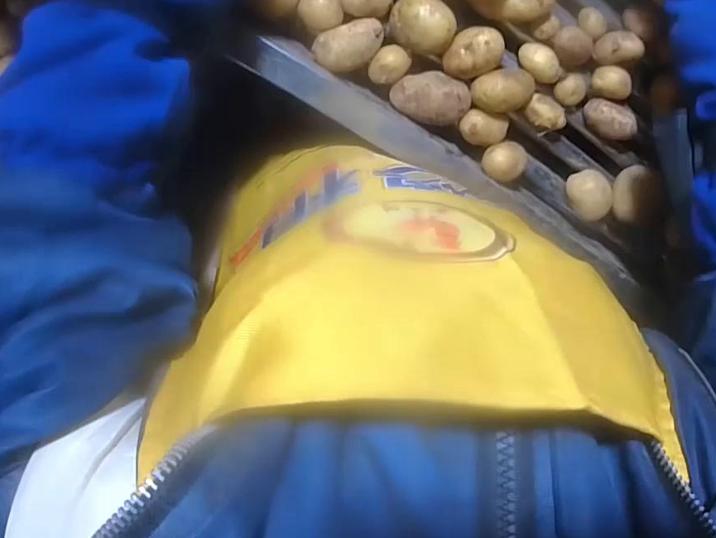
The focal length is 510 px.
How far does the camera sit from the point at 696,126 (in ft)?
0.930

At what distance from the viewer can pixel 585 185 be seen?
1.375 feet

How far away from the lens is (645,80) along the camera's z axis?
15.45 inches

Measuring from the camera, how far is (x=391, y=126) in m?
0.376

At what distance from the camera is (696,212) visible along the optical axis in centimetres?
26.7

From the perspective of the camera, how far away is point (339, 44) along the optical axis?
0.351m

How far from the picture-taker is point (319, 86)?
14.01 inches
